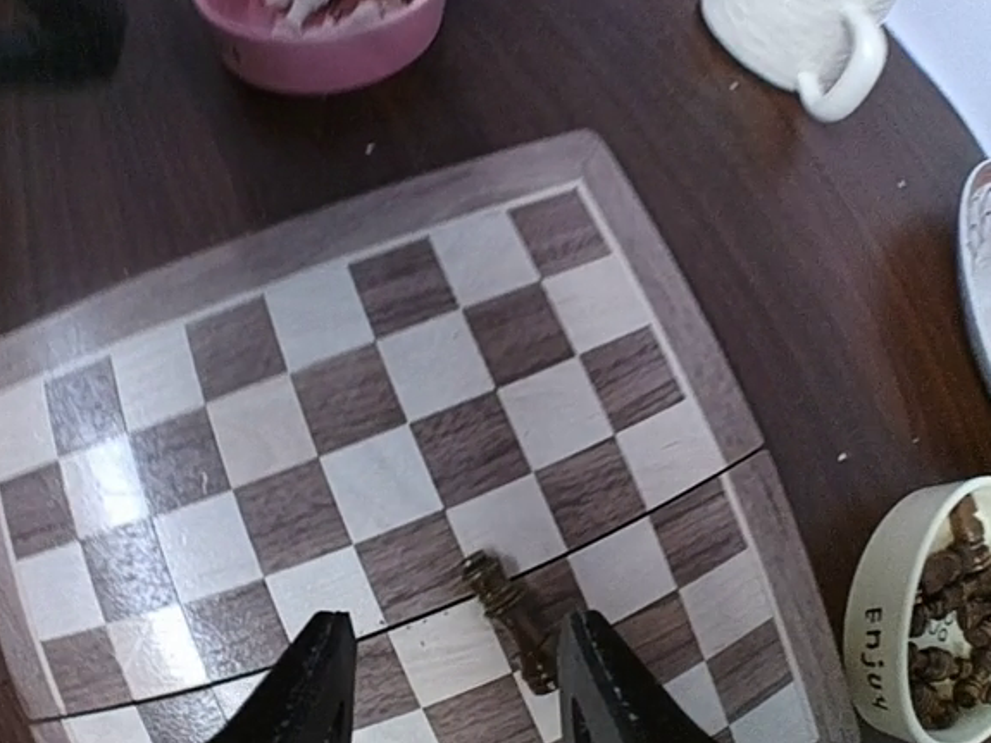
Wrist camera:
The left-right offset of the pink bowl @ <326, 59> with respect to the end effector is 5.4 cm left.
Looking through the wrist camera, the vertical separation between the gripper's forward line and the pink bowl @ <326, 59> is 10.1 cm up.
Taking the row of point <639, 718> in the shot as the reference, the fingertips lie above it.
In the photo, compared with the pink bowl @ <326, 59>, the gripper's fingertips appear lower.
